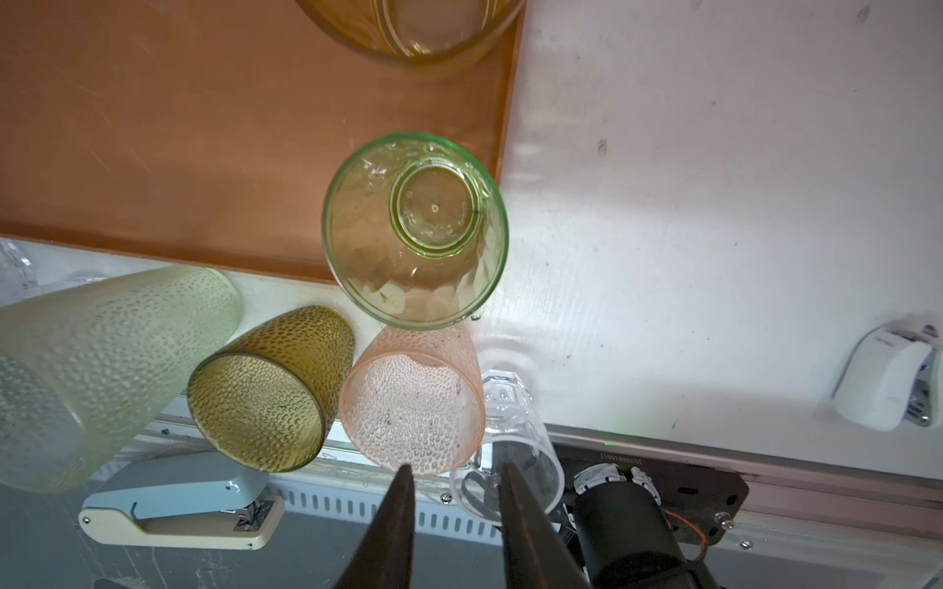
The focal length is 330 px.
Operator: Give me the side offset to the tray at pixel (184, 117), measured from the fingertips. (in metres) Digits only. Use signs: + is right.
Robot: -0.152
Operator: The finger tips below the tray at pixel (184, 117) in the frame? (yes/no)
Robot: Yes
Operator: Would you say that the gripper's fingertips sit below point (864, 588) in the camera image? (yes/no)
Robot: No
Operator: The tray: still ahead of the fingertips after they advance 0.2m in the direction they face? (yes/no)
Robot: No
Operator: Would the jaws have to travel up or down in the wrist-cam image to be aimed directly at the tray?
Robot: up
